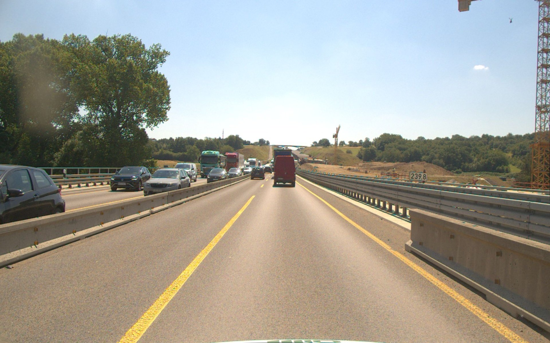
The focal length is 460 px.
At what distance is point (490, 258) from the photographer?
5952mm

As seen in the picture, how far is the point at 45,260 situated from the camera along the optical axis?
7551 millimetres

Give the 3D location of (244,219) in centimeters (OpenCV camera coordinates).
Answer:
(-108, 148, 1425)

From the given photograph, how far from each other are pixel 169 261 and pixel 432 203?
726 cm

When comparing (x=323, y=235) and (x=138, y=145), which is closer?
(x=323, y=235)

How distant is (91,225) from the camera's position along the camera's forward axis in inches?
407

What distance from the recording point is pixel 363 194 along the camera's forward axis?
23.5m

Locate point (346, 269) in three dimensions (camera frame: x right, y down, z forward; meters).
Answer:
(1.04, 1.51, 7.22)

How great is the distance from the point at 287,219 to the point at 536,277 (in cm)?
976

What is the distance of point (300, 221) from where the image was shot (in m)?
13.8

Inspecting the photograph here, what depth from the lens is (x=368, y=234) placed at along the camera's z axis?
11.2m

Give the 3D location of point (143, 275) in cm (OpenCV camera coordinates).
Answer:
(-197, 147, 668)

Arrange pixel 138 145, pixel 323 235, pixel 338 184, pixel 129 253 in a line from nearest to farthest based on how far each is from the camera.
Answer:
pixel 129 253, pixel 323 235, pixel 338 184, pixel 138 145

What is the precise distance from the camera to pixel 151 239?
9903mm

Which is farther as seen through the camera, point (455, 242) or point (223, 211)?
point (223, 211)

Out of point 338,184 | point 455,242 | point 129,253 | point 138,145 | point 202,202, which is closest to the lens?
point 455,242

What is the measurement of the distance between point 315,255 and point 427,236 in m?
2.07

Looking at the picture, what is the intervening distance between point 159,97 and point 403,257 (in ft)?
238

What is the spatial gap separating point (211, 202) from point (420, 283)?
15.3 metres

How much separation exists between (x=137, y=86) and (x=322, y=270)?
71.7 meters

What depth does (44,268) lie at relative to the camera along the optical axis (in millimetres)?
6925

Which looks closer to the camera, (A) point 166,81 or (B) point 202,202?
(B) point 202,202

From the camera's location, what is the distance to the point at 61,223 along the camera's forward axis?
891 centimetres
